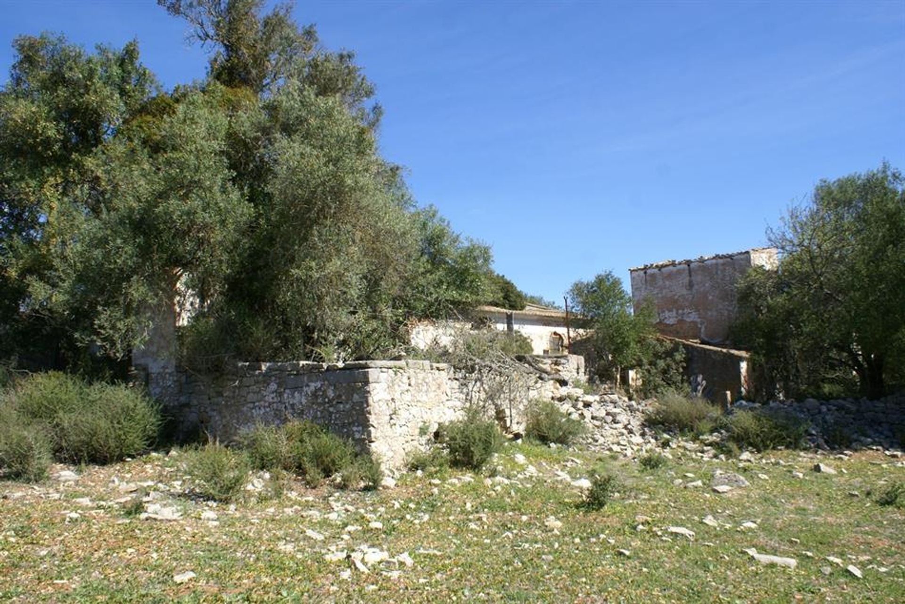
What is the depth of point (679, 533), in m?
7.777
